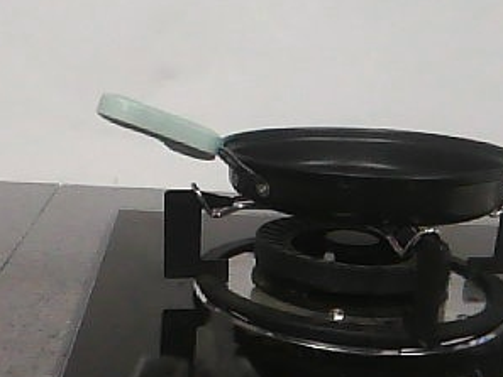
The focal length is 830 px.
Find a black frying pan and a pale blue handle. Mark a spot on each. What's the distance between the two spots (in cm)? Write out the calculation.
Black frying pan: pixel (407, 183), depth ≈ 38.7 cm
Pale blue handle: pixel (188, 137), depth ≈ 39.8 cm
Difference in the image plane ≈ 10.4 cm
Depth difference = 39.8 - 38.7 = 1.1 cm
Total distance = sqrt(difference in the image plane^2 + depth difference^2) = sqrt(10.4^2 + 1.1^2) = 10.5 cm
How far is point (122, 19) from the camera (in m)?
0.70
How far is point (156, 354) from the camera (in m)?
0.40
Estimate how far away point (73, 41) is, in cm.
70.9
